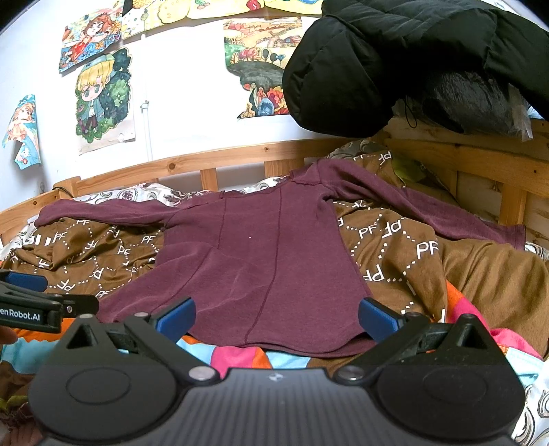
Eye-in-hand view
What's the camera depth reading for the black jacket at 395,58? 13 in.
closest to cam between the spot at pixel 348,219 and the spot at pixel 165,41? The spot at pixel 348,219.
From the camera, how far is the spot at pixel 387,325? 4 in.
